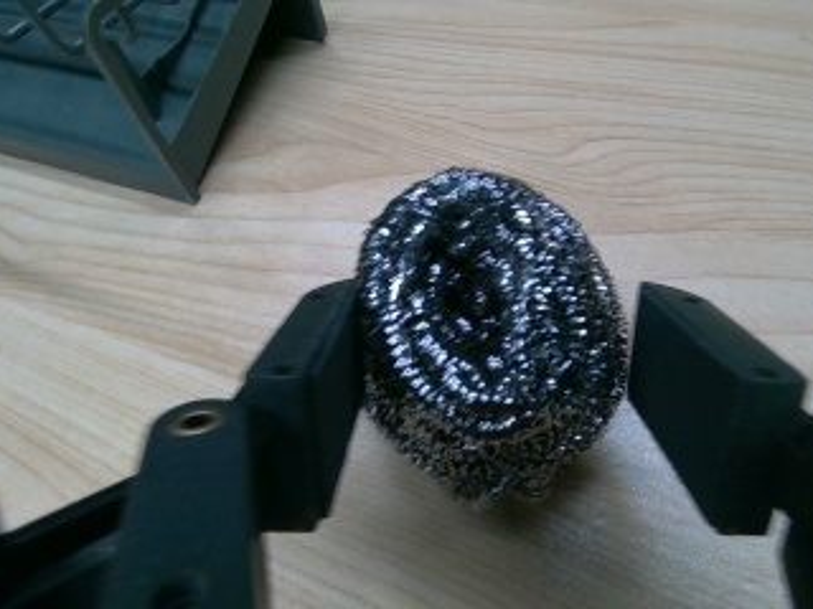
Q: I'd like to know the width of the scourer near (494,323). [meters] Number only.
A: 0.051
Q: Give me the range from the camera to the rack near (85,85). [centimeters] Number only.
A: 18.4
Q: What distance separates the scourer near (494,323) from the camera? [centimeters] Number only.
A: 8.8
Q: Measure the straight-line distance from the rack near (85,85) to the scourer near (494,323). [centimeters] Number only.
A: 17.9
